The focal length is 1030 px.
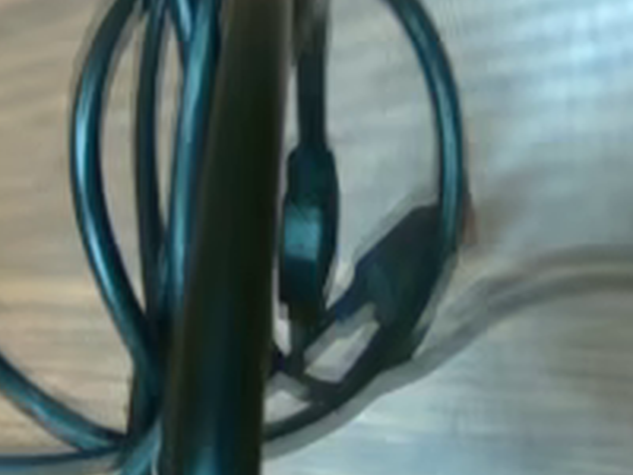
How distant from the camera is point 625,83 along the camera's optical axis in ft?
0.98

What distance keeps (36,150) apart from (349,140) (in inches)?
4.32

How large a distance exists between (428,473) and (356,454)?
0.076 ft

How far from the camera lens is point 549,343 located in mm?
311

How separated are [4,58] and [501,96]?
6.60 inches

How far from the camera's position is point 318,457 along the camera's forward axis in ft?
1.08

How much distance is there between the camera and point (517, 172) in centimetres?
30.8

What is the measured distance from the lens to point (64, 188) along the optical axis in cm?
34.4

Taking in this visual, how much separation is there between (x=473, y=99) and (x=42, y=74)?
0.474 feet

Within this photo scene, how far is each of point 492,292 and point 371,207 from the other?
0.04 m

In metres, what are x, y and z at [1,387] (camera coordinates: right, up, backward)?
(-0.110, -0.053, -0.353)

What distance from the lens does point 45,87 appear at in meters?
0.34

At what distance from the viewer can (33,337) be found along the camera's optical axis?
353 millimetres

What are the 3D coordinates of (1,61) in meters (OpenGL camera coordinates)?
(-0.110, 0.061, -0.346)

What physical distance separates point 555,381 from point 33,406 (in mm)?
173

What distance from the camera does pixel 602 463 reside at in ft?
1.02

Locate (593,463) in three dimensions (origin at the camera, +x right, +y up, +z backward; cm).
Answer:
(8.0, -6.6, -31.1)

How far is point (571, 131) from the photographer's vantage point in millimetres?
303
